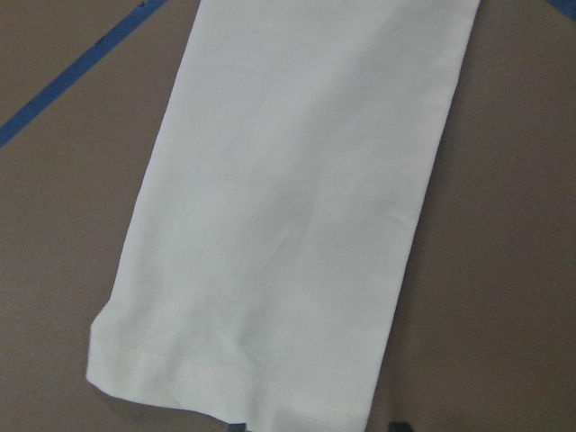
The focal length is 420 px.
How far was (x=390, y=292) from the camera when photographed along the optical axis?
166mm

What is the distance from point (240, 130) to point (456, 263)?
10.8cm

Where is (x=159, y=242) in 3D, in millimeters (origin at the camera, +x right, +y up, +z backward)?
(-57, -11, -185)

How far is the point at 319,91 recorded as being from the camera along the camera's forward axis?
0.614ft

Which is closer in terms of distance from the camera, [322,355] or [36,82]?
[322,355]

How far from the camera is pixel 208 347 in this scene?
17.2cm

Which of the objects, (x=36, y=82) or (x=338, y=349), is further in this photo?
(x=36, y=82)

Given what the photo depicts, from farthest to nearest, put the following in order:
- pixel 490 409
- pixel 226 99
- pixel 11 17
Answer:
pixel 11 17 > pixel 226 99 > pixel 490 409

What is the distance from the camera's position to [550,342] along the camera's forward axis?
15.4 cm

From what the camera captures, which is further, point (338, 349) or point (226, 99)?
point (226, 99)

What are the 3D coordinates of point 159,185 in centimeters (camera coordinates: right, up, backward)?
(-5.8, 1.5, -19.0)

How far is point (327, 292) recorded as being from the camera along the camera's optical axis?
16.9cm

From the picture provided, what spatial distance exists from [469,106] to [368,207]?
6.0cm

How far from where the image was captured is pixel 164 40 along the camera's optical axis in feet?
0.675

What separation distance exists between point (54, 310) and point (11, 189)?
0.212ft

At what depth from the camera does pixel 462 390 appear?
155 mm

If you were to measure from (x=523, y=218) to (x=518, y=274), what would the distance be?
0.87 inches

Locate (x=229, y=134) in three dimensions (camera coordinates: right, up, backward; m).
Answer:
(-0.027, 0.038, -0.190)

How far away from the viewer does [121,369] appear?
0.575 ft

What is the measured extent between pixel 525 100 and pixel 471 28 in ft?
0.130

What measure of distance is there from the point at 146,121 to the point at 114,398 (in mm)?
124

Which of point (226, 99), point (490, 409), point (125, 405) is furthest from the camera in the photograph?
point (226, 99)

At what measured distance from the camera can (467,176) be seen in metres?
0.171
